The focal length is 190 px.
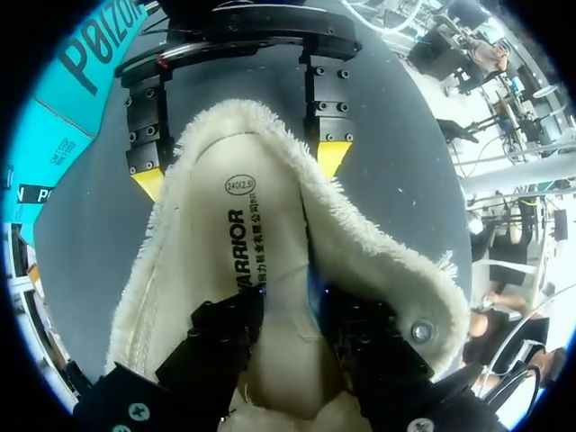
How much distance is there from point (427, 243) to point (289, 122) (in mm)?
160

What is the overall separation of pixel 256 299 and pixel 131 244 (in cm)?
10.7

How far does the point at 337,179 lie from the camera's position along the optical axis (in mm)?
132

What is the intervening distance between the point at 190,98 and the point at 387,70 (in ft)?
0.71

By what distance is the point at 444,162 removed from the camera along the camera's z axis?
0.515 feet

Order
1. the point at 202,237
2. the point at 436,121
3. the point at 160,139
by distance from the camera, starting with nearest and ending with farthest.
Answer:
1. the point at 160,139
2. the point at 202,237
3. the point at 436,121

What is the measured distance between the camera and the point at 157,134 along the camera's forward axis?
0.07m

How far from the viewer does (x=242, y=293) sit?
0.320 feet

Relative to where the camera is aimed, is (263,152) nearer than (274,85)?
Yes

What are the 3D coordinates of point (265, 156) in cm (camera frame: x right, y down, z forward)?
(-1.6, -3.7, 10.4)

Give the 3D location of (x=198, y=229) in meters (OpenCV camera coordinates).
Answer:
(-0.055, 0.004, 0.101)

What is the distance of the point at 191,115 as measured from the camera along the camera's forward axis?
0.12 m

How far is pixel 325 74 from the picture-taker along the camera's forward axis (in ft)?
0.24

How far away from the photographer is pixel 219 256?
0.10 metres

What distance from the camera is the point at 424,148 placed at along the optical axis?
0.15 m

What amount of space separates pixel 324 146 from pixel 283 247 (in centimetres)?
6.0

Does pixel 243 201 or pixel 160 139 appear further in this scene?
pixel 243 201

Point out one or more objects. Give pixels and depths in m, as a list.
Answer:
- insole (242,233): 0.107 m
